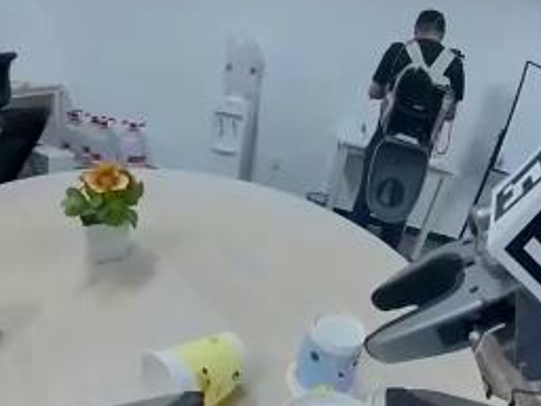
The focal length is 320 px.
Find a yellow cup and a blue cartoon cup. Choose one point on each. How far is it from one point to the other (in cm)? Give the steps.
Yellow cup: pixel (210, 366), depth: about 25.4 cm
Blue cartoon cup: pixel (332, 347), depth: about 27.8 cm
Gap across the image: about 10.6 cm
Depth gap = 27.8 - 25.4 = 2.4 cm
Straight-line distance = sqrt(gap across the image^2 + depth gap^2) = sqrt(10.6^2 + 2.4^2) = 10.9 cm
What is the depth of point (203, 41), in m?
2.328
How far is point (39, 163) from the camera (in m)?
2.130
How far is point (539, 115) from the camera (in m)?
2.136
